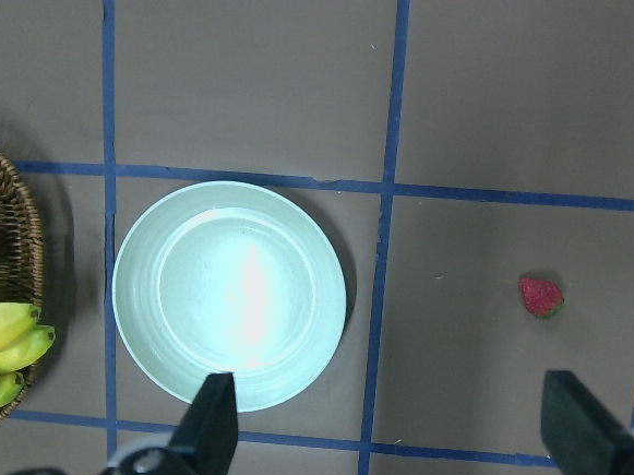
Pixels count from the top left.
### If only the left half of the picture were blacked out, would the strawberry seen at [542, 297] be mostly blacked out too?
No

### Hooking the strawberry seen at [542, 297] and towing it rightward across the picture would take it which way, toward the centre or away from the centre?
Away from the centre

